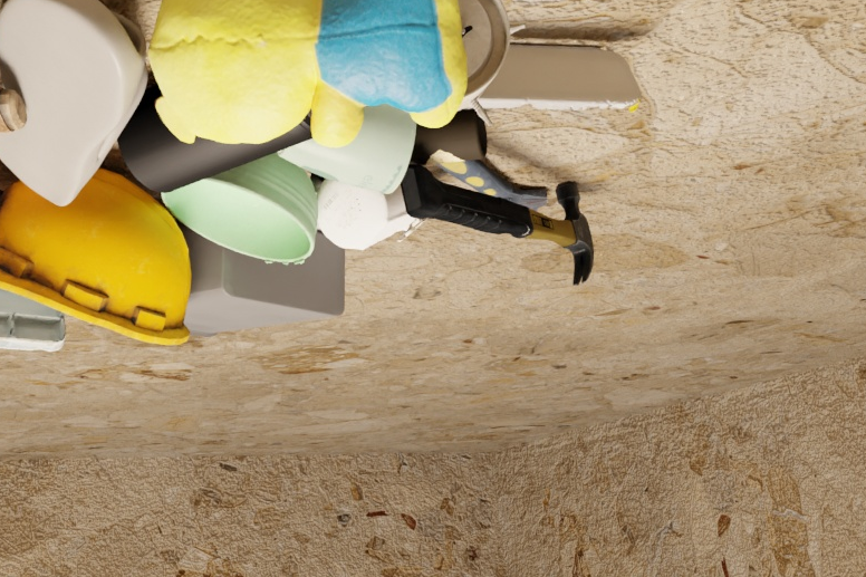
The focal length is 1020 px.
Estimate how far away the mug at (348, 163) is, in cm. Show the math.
Edge pixels: (278, 151), (399, 184)
Real size ≈ 10.9 cm
Apparent size = √((399 − 278)² + (184 − 151)²) = 125 px
Depth = focal length × real size / apparent size = 1020 × 10.9 / 125 = 88.9 cm
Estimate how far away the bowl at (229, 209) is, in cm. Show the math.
Edge pixels: (162, 202), (317, 202)
Real size ≈ 14.4 cm
Apparent size = 317 − 162 = 155 px
Depth = focal length × real size / apparent size = 1020 × 14.4 / 155 = 94.8 cm
